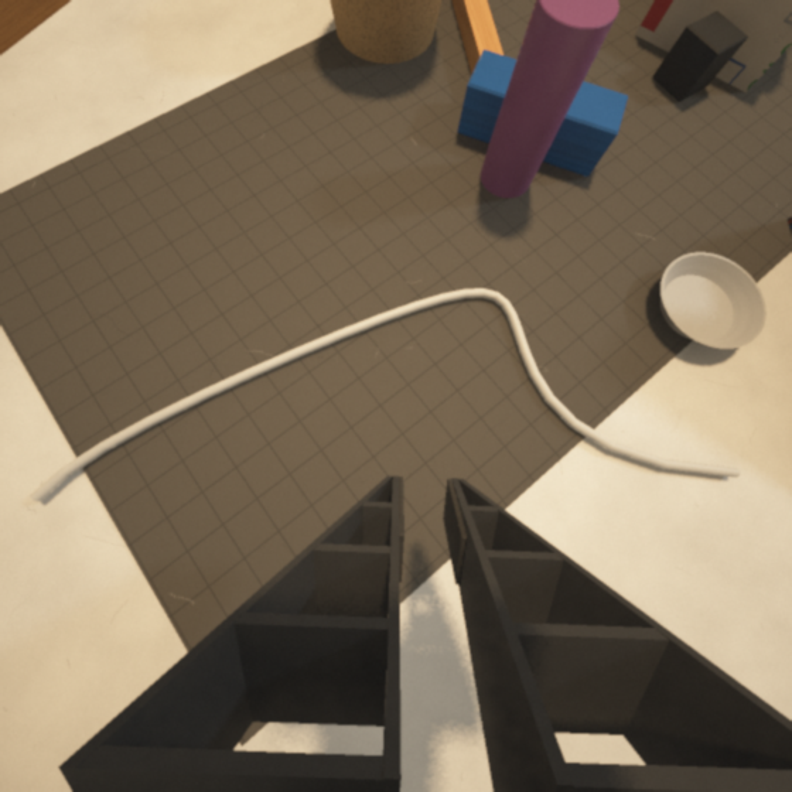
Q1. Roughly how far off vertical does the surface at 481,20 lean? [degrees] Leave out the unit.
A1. 90

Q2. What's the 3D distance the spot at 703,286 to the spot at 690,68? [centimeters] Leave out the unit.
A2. 15.8

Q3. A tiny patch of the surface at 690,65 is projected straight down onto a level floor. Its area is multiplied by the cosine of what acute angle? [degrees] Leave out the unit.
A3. 90

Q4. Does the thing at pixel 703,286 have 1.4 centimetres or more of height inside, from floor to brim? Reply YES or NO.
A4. NO.

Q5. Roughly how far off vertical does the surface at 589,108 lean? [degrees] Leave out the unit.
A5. 90

